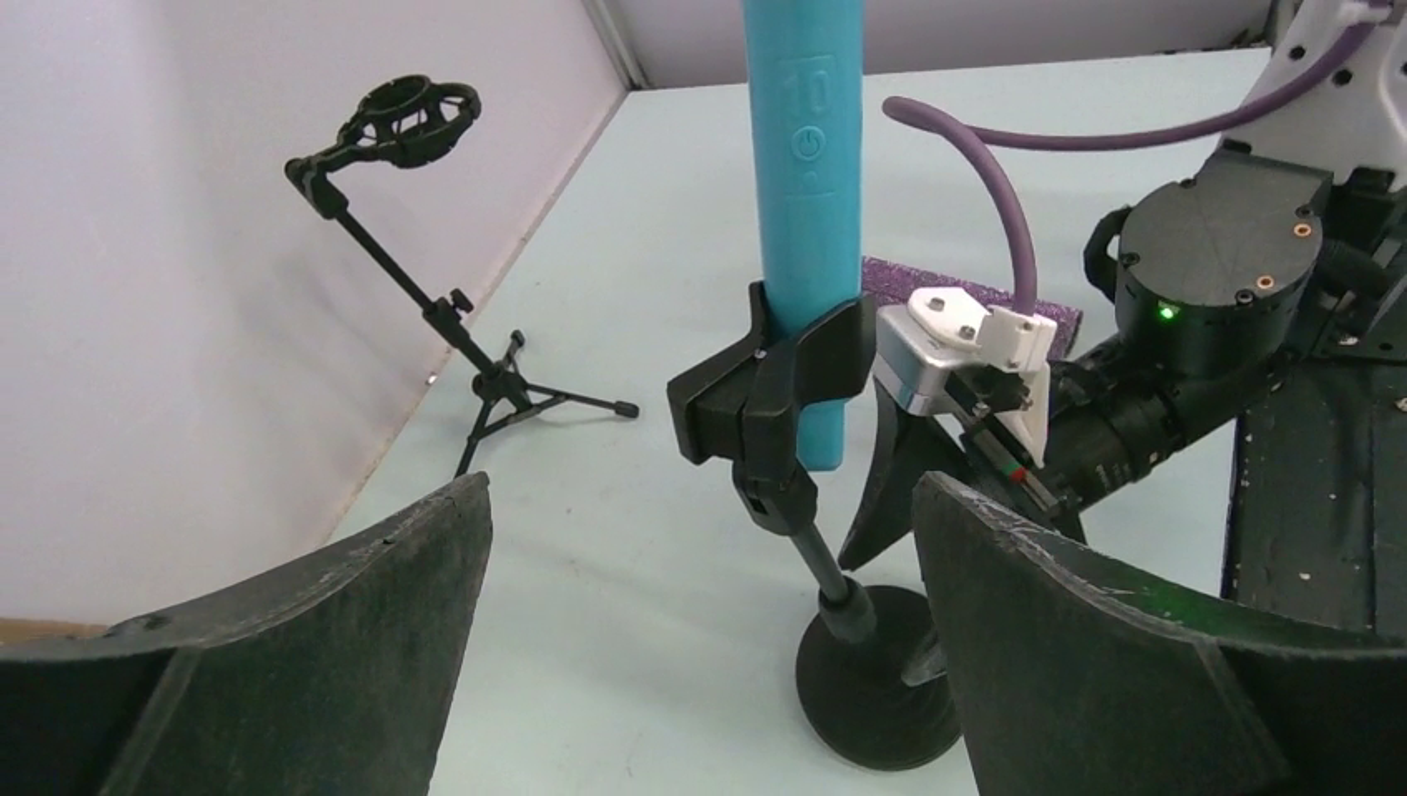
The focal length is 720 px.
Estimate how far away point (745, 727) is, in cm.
45.6
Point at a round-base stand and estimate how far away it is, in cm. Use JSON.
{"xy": [881, 720], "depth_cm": 42.1}
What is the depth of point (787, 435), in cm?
20.8
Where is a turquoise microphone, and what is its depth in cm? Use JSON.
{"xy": [803, 32], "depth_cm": 19.0}
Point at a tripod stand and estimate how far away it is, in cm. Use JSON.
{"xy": [412, 116], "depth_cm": 49.1}
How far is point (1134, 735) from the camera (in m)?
0.072
